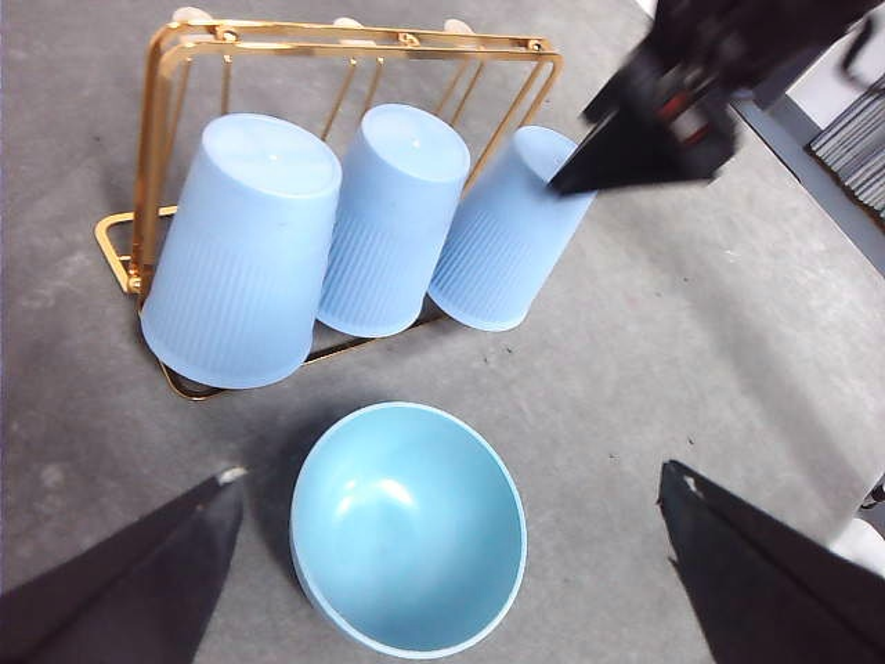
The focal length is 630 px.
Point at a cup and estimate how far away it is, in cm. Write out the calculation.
Position in the image: (228, 311)
Endpoints: (207, 383), (294, 126)
Size in pixels = √((294 − 207)² + (383 − 126)²) = 271 px
Actual size ≈ 12.7 cm
Depth = focal length × actual size / size in pixels = 630 × 12.7 / 271 = 29.5 cm
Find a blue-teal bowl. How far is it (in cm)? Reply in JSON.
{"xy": [407, 533], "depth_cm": 34.2}
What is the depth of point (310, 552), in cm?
29.6
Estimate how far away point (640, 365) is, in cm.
52.9
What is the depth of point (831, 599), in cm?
7.4
